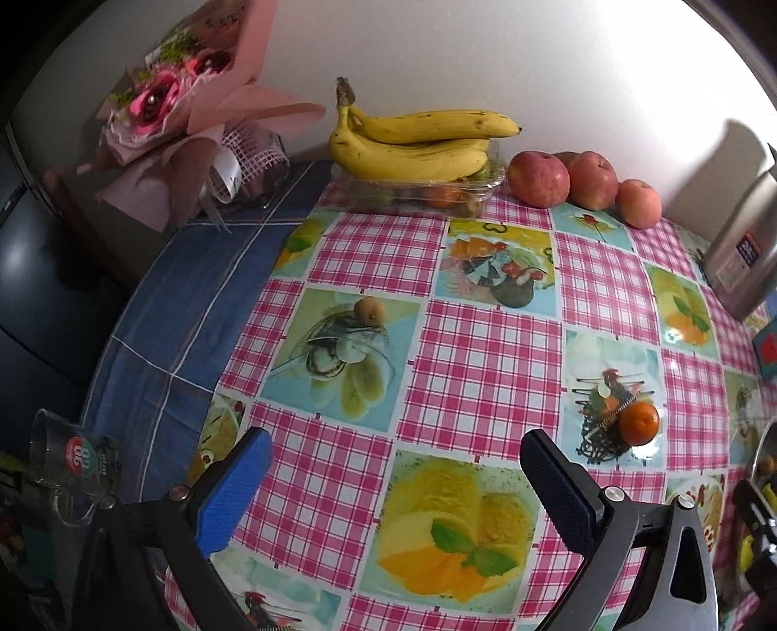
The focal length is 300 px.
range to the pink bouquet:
176 mm
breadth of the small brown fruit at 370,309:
25 mm
